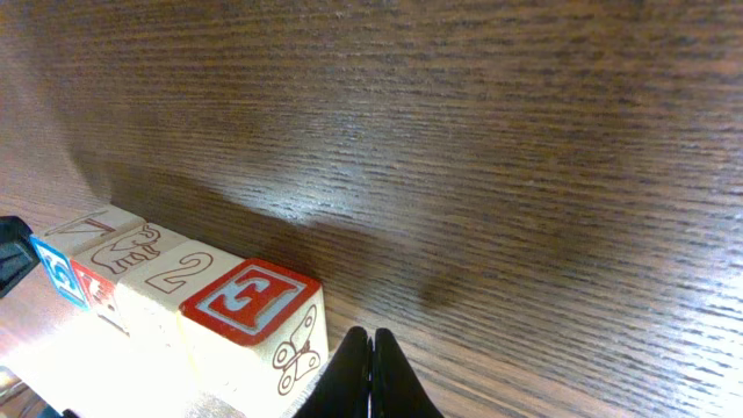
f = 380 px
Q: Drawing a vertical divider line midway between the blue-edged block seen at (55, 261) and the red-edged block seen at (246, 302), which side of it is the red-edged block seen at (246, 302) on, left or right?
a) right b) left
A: a
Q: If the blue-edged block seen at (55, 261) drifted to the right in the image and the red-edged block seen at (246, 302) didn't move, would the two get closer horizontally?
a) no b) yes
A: b
